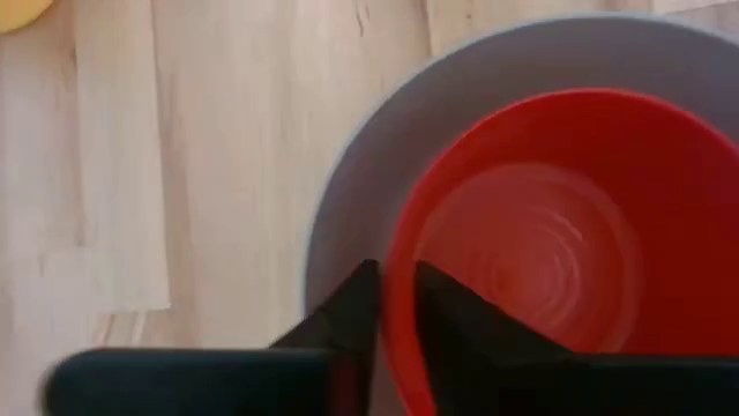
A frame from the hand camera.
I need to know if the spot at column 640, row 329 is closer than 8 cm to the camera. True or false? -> false
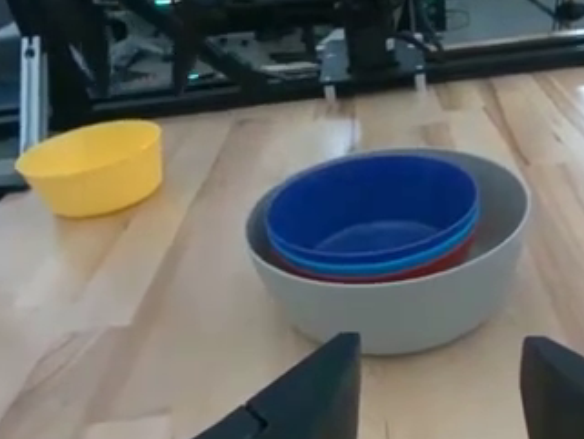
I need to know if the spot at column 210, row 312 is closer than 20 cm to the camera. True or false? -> false
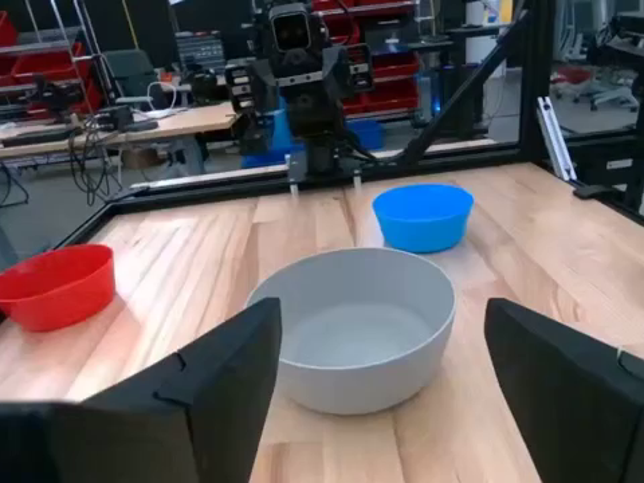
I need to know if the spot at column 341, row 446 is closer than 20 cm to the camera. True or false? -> false
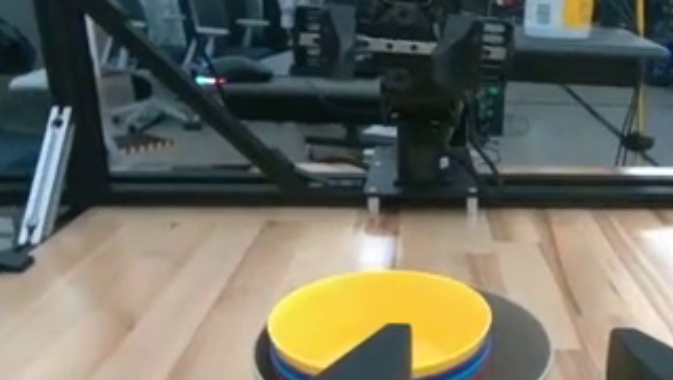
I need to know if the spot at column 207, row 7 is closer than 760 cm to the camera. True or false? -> true
